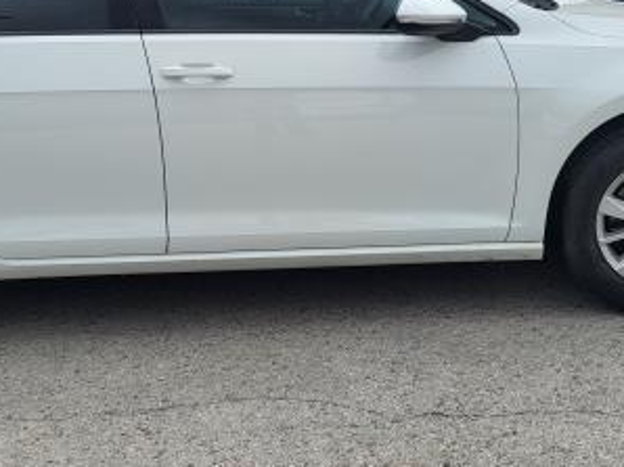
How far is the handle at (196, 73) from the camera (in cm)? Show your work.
Endpoints: (158, 72), (233, 71)
Physical span ≈ 22.6 cm
Span in pixels = √((233 - 158)² + (72 - 71)²) = 75 px
Focal length ≈ 1010 px
Depth = focal length × physical span / span in pixels = 1010 × 22.6 / 75 = 304.3 cm
